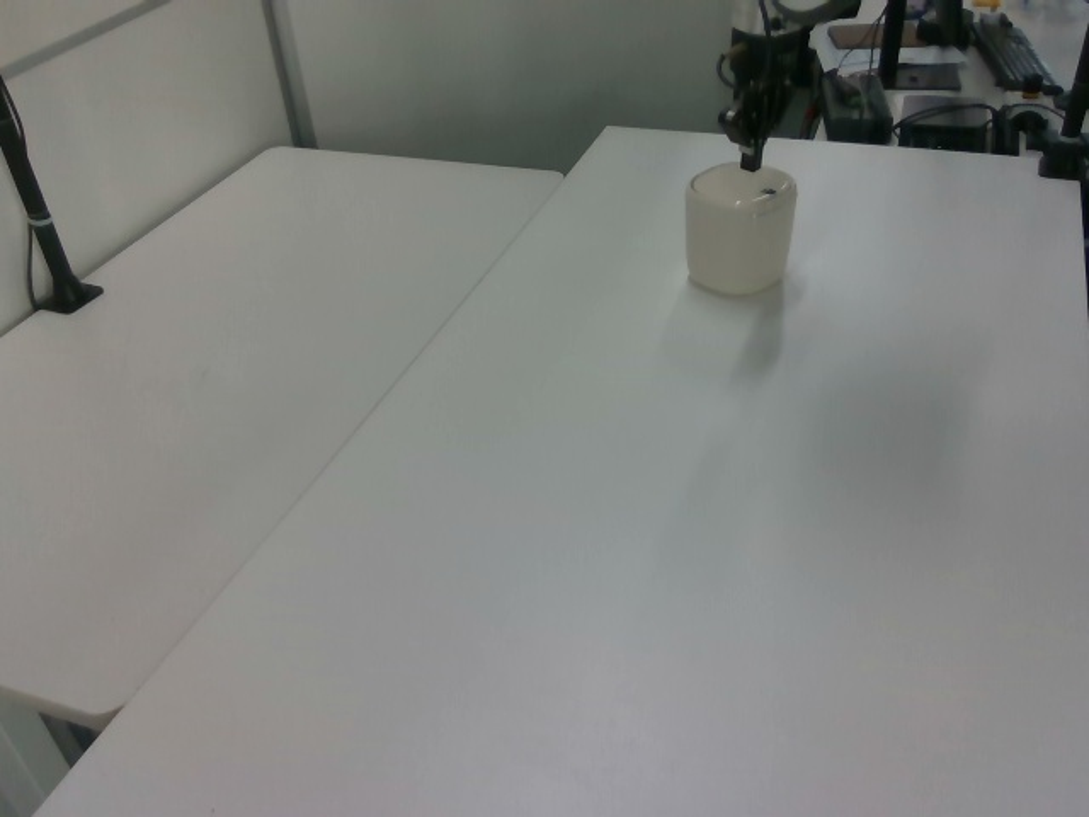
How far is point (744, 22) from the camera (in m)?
1.126
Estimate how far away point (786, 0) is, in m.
0.991
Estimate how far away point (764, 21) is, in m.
1.114
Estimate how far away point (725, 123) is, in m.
1.195
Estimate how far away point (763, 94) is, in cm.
119.3
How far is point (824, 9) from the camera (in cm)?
98.3
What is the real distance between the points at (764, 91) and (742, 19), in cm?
10.0
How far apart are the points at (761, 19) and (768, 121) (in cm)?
14.5
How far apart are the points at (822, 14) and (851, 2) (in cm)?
2.9
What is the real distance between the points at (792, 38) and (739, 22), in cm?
6.4
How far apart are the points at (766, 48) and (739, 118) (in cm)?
8.1
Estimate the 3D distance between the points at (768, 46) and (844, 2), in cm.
16.9
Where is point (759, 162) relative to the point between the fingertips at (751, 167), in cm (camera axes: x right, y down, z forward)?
0.8, -0.4, -1.1
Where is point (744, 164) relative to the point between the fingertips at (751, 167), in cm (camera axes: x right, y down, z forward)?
-1.1, -0.1, -1.4
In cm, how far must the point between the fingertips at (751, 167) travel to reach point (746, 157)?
2.6
